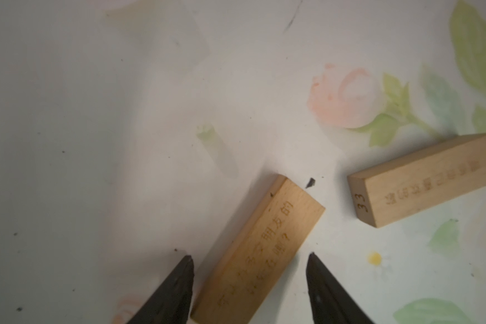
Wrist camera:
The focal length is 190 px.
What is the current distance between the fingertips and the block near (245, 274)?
0.3 inches
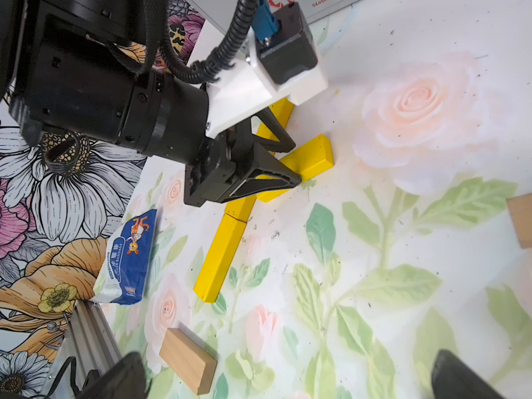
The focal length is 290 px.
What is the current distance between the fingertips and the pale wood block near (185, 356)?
10.5 inches
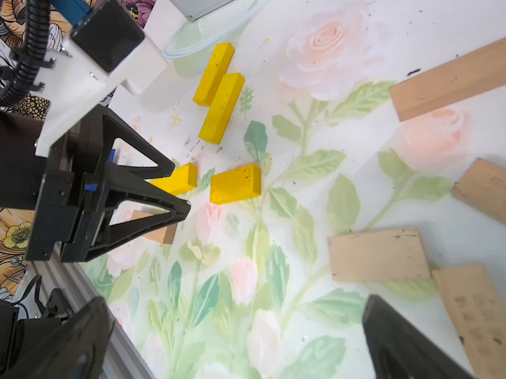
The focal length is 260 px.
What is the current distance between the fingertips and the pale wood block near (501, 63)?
8.7 inches
